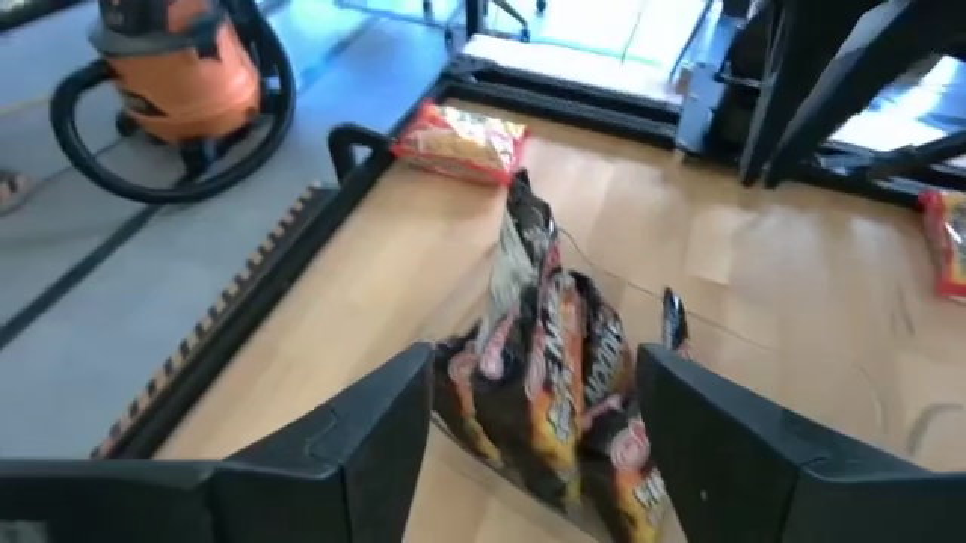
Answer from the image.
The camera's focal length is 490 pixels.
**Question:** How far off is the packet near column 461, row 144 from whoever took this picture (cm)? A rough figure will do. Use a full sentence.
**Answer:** Seen from the camera, the packet near column 461, row 144 lies at a depth of 53 centimeters.

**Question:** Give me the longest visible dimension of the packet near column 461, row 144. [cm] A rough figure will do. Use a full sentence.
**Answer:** Judging from the image, the packet near column 461, row 144 is about 13 centimeters long.

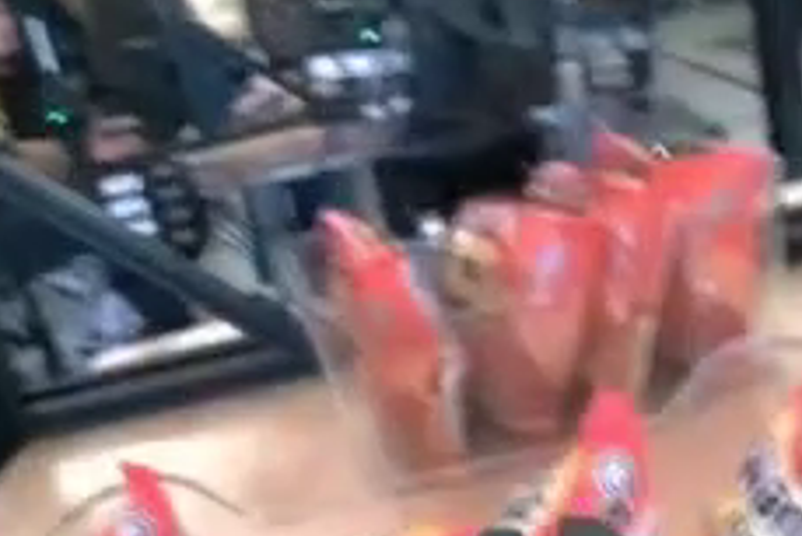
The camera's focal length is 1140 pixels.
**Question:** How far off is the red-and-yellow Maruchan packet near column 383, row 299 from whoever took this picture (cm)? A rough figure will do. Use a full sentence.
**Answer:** Seen from the camera, the red-and-yellow Maruchan packet near column 383, row 299 lies at a depth of 56 centimeters.

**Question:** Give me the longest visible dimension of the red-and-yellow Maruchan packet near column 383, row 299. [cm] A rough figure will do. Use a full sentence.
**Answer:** Judging from the image, the red-and-yellow Maruchan packet near column 383, row 299 is about 14 centimeters long.

